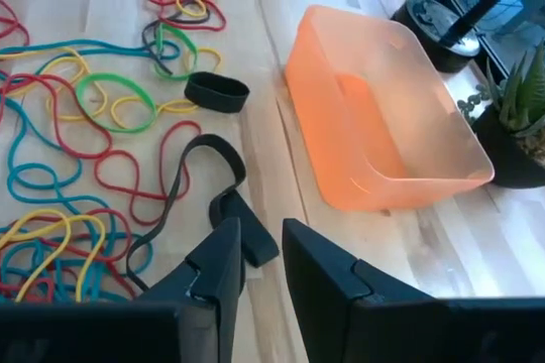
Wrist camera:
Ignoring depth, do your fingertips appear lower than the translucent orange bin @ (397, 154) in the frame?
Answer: yes
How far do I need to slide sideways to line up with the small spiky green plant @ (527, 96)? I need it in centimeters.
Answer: 25.2cm to the right
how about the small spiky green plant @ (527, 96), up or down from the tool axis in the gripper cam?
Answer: up
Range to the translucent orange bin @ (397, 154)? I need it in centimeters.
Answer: 33.3cm
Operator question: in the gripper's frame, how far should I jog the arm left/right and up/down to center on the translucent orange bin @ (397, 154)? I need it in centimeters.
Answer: 15.1cm to the right, 3.8cm down
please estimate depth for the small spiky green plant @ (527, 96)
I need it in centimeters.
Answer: 29.5cm
